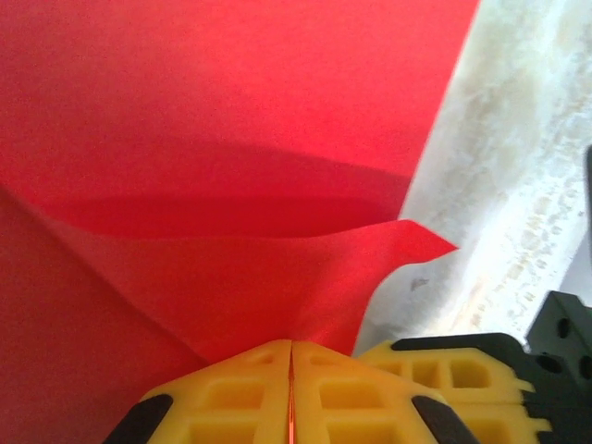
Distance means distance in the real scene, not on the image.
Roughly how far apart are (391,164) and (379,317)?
0.064 meters

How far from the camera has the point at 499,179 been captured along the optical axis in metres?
0.164

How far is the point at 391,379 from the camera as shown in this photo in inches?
2.75

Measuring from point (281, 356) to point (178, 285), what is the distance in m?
0.030

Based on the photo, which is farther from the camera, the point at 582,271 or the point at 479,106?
the point at 582,271

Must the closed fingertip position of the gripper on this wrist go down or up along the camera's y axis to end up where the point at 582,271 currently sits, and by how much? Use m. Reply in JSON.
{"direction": "down", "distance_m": 0.031}

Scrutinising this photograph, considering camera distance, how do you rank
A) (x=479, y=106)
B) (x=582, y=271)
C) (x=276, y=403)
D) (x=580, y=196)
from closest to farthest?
(x=276, y=403), (x=479, y=106), (x=580, y=196), (x=582, y=271)

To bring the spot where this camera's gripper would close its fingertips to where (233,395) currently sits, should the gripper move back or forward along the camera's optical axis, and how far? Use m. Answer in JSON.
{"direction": "back", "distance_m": 0.021}

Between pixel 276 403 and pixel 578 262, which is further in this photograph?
pixel 578 262

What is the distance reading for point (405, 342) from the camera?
4.18 inches

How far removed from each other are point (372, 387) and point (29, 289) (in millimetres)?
60

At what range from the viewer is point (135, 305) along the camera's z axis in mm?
60

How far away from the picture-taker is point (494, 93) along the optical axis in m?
0.127

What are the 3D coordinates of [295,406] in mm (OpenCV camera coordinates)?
(1, 31, 62)

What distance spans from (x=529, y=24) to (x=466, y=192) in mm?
61

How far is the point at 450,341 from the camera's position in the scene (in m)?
0.103

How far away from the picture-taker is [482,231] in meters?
0.175

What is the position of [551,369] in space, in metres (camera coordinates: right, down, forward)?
(0.067, 0.037, 0.093)

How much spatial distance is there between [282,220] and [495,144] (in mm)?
114

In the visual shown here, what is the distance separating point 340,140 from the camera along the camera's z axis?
0.076 m

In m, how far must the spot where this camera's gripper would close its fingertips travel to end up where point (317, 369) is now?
0.021

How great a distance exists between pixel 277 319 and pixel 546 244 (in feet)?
1.016

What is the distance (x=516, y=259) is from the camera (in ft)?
0.810

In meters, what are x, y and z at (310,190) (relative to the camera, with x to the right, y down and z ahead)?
(0.004, -0.007, 0.076)

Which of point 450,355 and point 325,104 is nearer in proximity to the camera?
point 325,104

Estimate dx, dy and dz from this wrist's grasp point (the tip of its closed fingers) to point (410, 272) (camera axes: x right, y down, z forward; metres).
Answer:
(0.044, -0.017, 0.042)

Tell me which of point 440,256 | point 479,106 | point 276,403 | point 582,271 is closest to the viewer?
point 276,403
